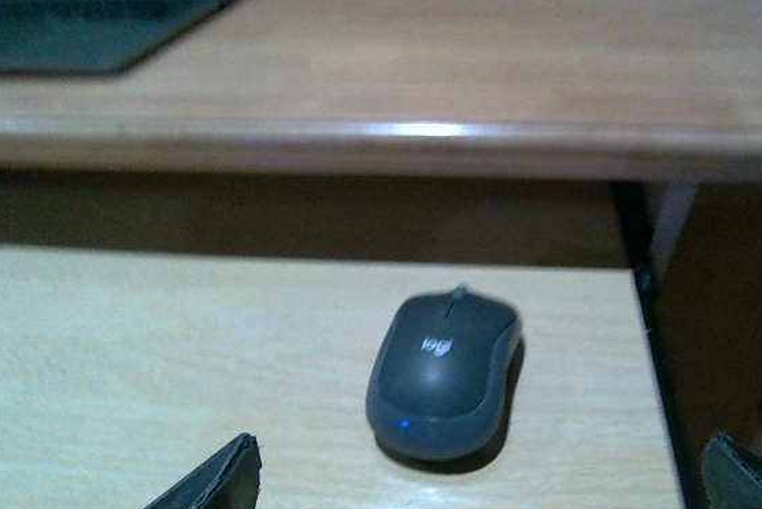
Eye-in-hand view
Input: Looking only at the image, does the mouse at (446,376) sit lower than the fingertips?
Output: No.
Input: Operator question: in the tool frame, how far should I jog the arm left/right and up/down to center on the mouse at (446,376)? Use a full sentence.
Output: To center the mouse at (446,376) on the tool axis, the gripper moves 0.3 cm left and 5.6 cm down.
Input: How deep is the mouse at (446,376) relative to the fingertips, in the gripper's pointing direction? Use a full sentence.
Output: Projected onto the approach axis, the distance from the fingertips to the mouse at (446,376) comes to 10.7 cm.
